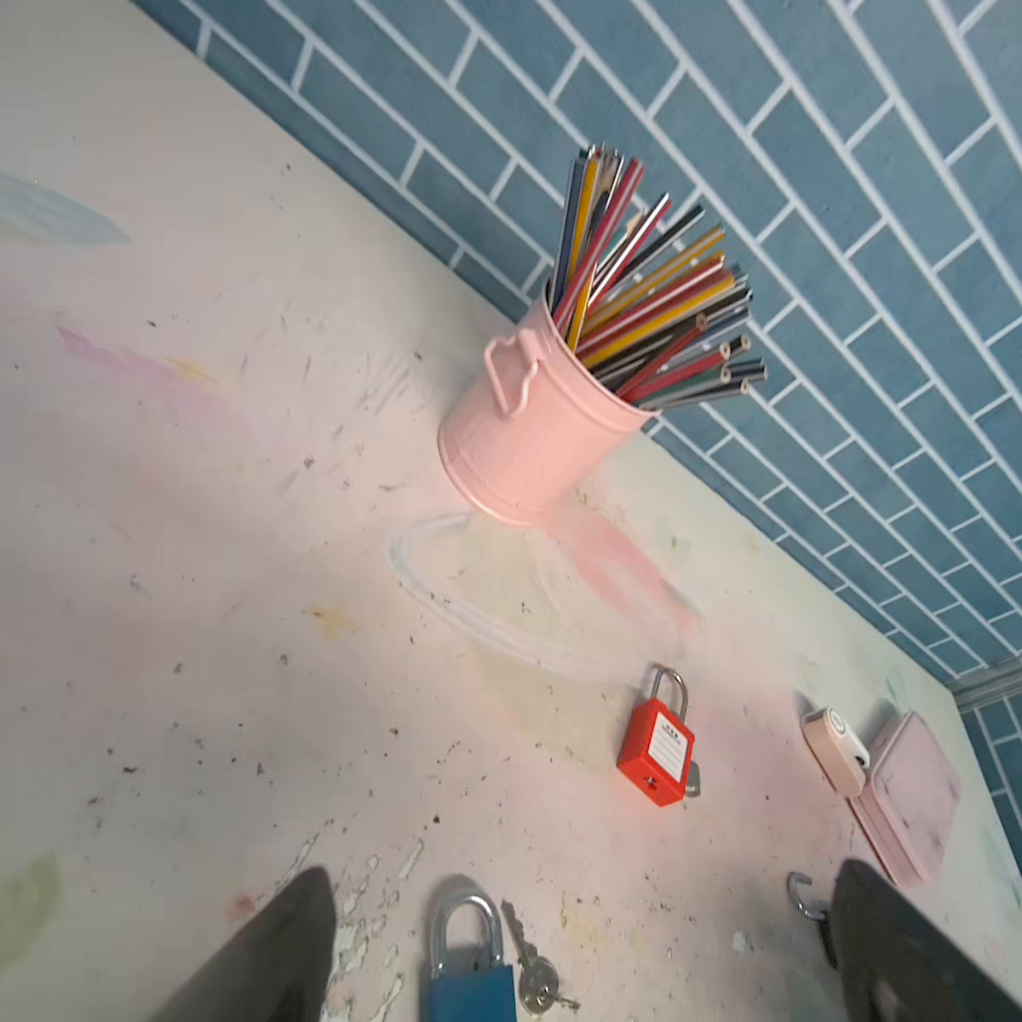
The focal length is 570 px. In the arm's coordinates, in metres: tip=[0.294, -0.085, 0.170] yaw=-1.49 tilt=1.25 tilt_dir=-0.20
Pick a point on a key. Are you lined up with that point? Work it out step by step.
Key: pixel (541, 984)
Spot straight below the gripper: (248, 980)
Offset right in the image ≈ 0.122 m
Offset up in the image ≈ 0.004 m
Image right, in the arm's axes = (cos(yaw), sin(yaw)) = (cos(-1.49), sin(-1.49)) = (0.081, -0.997)
Image up, in the arm's axes = (-sin(yaw), cos(yaw)) = (0.997, 0.081)
Move = offset right × image right + offset up × image up = 0.122 × (0.081, -0.997) + 0.004 × (0.997, 0.081) = (0.014, -0.121) m
New position = tip + move = (0.294, -0.085) + (0.014, -0.121) = (0.308, -0.206) m
Distance to move = √(0.014² + (-0.121)²) = 0.122 m
Lined up (within 0.02 m)? 0.122 ≥ 0.02, so no
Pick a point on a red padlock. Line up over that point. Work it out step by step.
Red padlock: pixel (654, 760)
Spot straight below the gripper: (248, 980)
Offset right in the image ≈ 0.183 m
Offset up in the image ≈ 0.106 m
Image right, in the arm's axes = (cos(yaw), sin(yaw)) = (cos(-1.49), sin(-1.49)) = (0.081, -0.997)
Image up, in the arm's axes = (-sin(yaw), cos(yaw)) = (0.997, 0.081)
Move = offset right × image right + offset up × image up = 0.183 × (0.081, -0.997) + 0.106 × (0.997, 0.081) = (0.121, -0.174) m
New position = tip + move = (0.294, -0.085) + (0.121, -0.174) = (0.415, -0.259) m
Distance to move = √(0.121² + (-0.174)²) = 0.212 m
Lined up before moving (within 0.02 m)? 0.212 ≥ 0.02, so no
